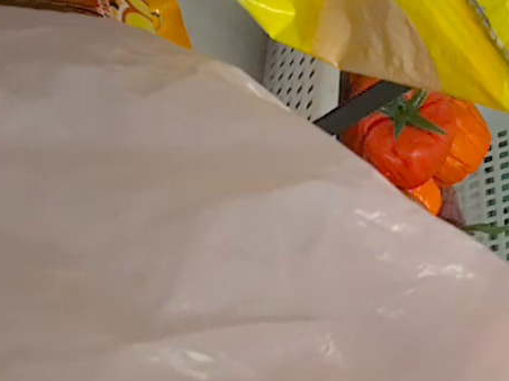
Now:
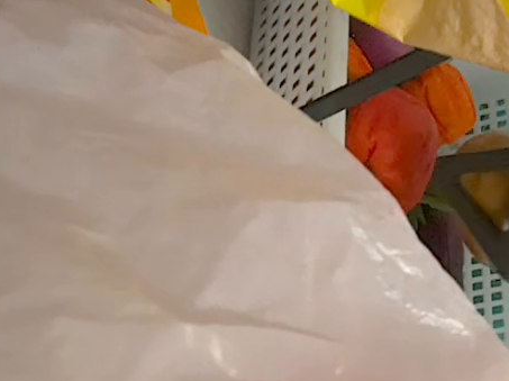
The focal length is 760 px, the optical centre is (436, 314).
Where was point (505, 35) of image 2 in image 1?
[421, 54]
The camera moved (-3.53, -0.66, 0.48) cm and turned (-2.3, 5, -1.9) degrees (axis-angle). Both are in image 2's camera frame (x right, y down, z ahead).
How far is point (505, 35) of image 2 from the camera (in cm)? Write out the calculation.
Match in image 1: (421, 54)
Lens distortion: small, but non-square pixels can throw off triangulation
Depth by eye: about 18.6 cm
